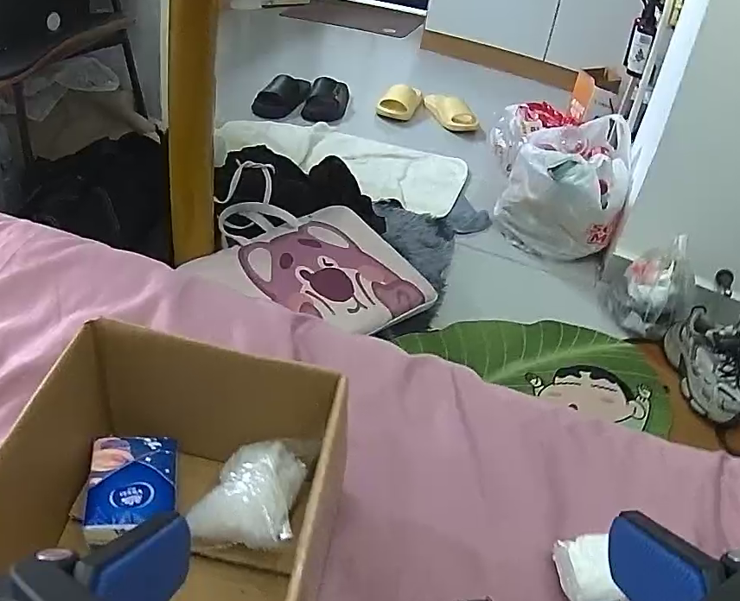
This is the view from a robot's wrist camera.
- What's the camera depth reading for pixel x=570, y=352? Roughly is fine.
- about 1.2 metres
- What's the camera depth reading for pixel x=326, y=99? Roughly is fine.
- about 1.8 metres
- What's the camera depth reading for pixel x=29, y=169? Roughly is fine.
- about 1.1 metres
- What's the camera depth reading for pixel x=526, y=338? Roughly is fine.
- about 1.2 metres
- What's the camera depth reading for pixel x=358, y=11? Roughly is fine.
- about 2.7 metres
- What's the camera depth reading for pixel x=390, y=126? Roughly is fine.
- about 1.8 metres
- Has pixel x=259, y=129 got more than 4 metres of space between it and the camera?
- no
